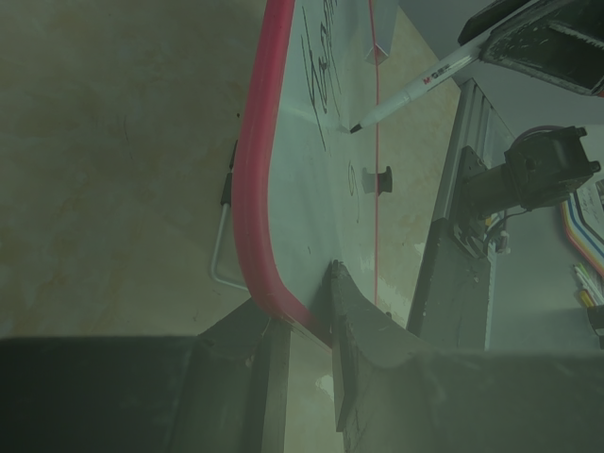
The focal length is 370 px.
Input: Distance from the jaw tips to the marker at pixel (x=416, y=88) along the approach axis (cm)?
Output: That'd be 10.2 centimetres.
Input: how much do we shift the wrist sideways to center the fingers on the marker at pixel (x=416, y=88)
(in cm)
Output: It comes to 5.7 centimetres right.
